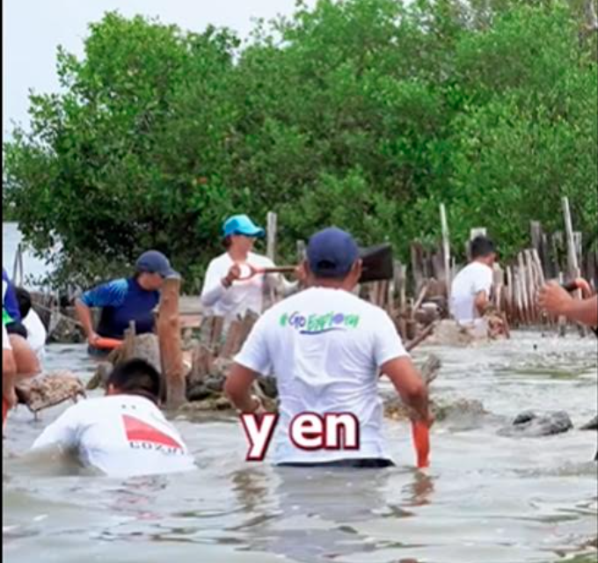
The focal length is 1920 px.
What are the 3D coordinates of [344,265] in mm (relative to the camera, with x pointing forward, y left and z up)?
(7977, -188, 68)

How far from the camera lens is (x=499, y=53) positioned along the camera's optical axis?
35.7m

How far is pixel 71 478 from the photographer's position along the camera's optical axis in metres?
9.35

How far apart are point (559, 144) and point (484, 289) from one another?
13.7m

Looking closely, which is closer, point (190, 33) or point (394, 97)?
point (394, 97)

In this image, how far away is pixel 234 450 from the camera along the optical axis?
11.8 meters

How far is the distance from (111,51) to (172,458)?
103 feet

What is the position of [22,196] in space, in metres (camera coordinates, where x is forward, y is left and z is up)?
(41.31, 5.96, 1.83)

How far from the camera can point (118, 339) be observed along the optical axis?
48.1 ft

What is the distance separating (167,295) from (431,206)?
2082cm

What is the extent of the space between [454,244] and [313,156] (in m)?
4.77

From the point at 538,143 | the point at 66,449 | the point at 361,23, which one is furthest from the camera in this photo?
the point at 361,23

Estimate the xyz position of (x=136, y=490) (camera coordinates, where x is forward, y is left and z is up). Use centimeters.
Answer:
(898, 76, -98)

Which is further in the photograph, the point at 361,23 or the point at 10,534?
the point at 361,23

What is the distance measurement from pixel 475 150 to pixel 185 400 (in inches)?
747

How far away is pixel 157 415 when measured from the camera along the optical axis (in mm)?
9352

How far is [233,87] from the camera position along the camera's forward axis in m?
38.8

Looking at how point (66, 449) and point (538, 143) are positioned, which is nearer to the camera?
point (66, 449)

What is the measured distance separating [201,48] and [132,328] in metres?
27.1

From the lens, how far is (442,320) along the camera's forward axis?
25.5 metres

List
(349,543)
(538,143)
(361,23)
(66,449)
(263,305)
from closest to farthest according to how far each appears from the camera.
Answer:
(349,543) < (66,449) < (263,305) < (538,143) < (361,23)

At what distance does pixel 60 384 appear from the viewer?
13523mm

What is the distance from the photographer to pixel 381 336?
7.97m
